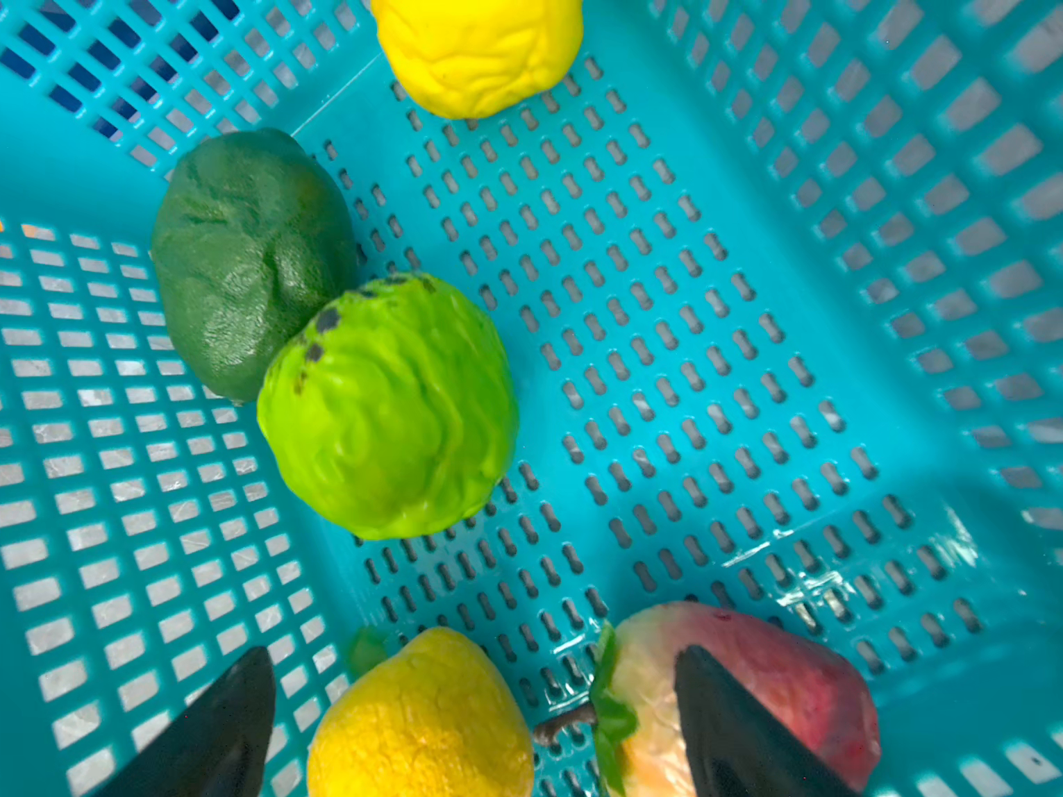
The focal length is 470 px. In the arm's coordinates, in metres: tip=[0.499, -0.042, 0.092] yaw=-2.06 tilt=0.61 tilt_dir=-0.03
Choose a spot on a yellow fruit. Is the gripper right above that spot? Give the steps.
Yellow fruit: pixel (477, 50)
Where the gripper would land: (540, 579)
Error right in the image: about -0.011 m
Error up in the image: about 0.150 m
Image right, in the arm's axes = (cos(yaw), sin(yaw)) = (cos(-2.06), sin(-2.06)) = (-0.470, -0.883)
Image up, in the arm's axes = (-sin(yaw), cos(yaw)) = (0.883, -0.470)
Move = error right * image right + error up * image up = -0.011 * (-0.470, -0.883) + 0.150 * (0.883, -0.470) = (0.138, -0.061) m
New position = tip + move = (0.499, -0.042) + (0.138, -0.061) = (0.637, -0.103) m
Length of the move = sqrt(0.138^2 + (-0.061)^2) = 0.151 m
Lined up (within 0.02 m)? 0.151 >= 0.02, so no
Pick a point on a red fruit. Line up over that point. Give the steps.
Red fruit: pixel (783, 672)
Where the gripper would land: (540, 579)
Error right in the image: about 0.064 m
Error up in the image: about -0.006 m
Image right, in the arm's axes = (cos(yaw), sin(yaw)) = (cos(-2.06), sin(-2.06)) = (-0.470, -0.883)
Image up, in the arm's axes = (-sin(yaw), cos(yaw)) = (0.883, -0.470)
Move = error right * image right + error up * image up = 0.064 * (-0.470, -0.883) + (-0.006) * (0.883, -0.470) = (-0.035, -0.054) m
New position = tip + move = (0.499, -0.042) + (-0.035, -0.054) = (0.464, -0.096) m
Length of the move = sqrt((-0.035)^2 + (-0.054)^2) = 0.064 m
Lined up to begin with (within 0.02 m)? 0.064 >= 0.02, so no
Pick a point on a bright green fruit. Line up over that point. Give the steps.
Bright green fruit: pixel (388, 408)
Where the gripper would land: (540, 579)
Error right in the image: about -0.029 m
Error up in the image: about 0.052 m
Image right, in the arm's axes = (cos(yaw), sin(yaw)) = (cos(-2.06), sin(-2.06)) = (-0.470, -0.883)
Image up, in the arm's axes = (-sin(yaw), cos(yaw)) = (0.883, -0.470)
Move = error right * image right + error up * image up = -0.029 * (-0.470, -0.883) + 0.052 * (0.883, -0.470) = (0.060, 0.001) m
New position = tip + move = (0.499, -0.042) + (0.060, 0.001) = (0.559, -0.041) m
Length of the move = sqrt(0.060^2 + 0.001^2) = 0.060 m
Lined up to begin with (within 0.02 m)? 0.060 >= 0.02, so no
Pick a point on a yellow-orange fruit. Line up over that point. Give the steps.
Yellow-orange fruit: pixel (421, 736)
Where the gripper would land: (540, 579)
Error right in the image: about -0.021 m
Error up in the image: about -0.025 m
Image right, in the arm's axes = (cos(yaw), sin(yaw)) = (cos(-2.06), sin(-2.06)) = (-0.470, -0.883)
Image up, in the arm's axes = (-sin(yaw), cos(yaw)) = (0.883, -0.470)
Move = error right * image right + error up * image up = -0.021 * (-0.470, -0.883) + (-0.025) * (0.883, -0.470) = (-0.012, 0.030) m
New position = tip + move = (0.499, -0.042) + (-0.012, 0.030) = (0.487, -0.012) m
Length of the move = sqrt((-0.012)^2 + 0.030^2) = 0.032 m
Lined up to begin with (within 0.02 m)? 0.032 >= 0.02, so no
